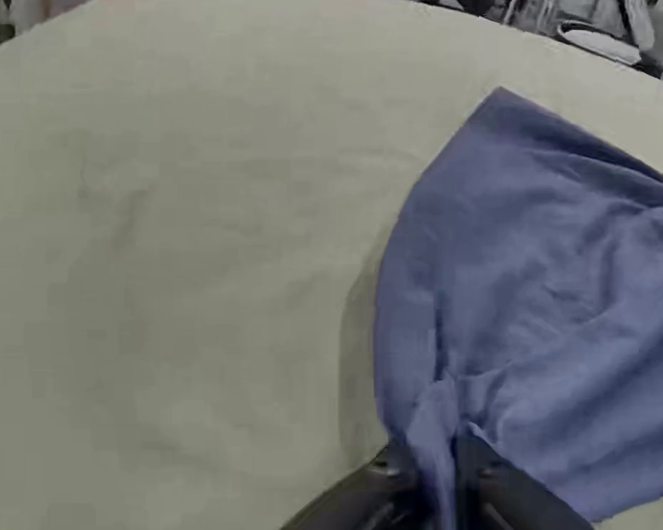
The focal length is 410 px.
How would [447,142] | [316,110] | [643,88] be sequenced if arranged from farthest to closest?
[643,88], [316,110], [447,142]

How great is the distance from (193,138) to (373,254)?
17.5 centimetres

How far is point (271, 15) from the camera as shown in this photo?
0.587 metres

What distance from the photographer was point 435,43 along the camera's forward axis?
538mm

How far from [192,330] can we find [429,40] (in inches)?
21.90

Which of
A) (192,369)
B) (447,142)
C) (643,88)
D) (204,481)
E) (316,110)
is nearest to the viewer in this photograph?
(204,481)

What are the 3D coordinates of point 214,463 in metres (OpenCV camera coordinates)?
(-0.045, 0.070, 0.134)

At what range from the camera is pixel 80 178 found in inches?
9.73

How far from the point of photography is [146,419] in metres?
0.144

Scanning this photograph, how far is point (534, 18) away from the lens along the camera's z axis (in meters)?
2.567

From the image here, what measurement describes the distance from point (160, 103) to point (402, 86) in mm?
233

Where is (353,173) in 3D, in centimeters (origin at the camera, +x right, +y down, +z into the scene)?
(1.3, -5.9, 25.8)

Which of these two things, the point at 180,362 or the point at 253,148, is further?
the point at 253,148

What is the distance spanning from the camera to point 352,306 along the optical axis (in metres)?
0.178

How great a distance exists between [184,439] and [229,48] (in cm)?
44.6

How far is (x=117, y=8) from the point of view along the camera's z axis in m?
0.675

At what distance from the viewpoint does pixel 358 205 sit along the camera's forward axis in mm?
235

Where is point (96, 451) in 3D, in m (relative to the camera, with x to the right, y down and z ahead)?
(-0.093, 0.068, 0.130)

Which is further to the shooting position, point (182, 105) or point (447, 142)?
point (182, 105)

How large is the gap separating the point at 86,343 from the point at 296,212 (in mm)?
129

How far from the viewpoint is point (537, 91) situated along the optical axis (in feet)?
1.430

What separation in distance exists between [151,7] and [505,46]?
670 mm

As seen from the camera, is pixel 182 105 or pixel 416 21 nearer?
pixel 182 105
